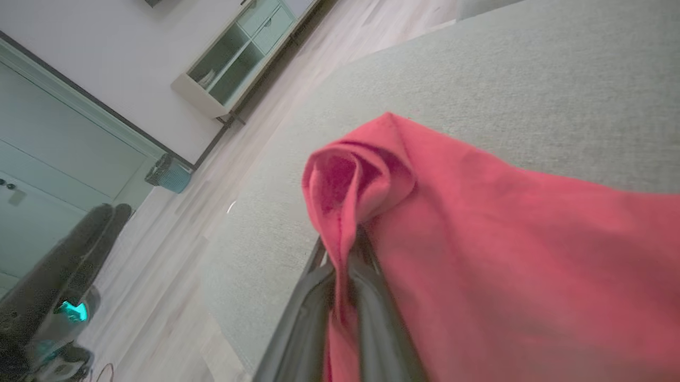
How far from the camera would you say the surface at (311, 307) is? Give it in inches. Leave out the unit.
2.7
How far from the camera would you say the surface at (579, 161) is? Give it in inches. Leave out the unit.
5.8
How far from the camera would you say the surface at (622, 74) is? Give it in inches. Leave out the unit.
6.2
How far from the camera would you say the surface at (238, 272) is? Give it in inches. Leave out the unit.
13.8
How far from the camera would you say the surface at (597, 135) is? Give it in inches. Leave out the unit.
5.8
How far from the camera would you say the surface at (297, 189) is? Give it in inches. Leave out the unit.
13.5
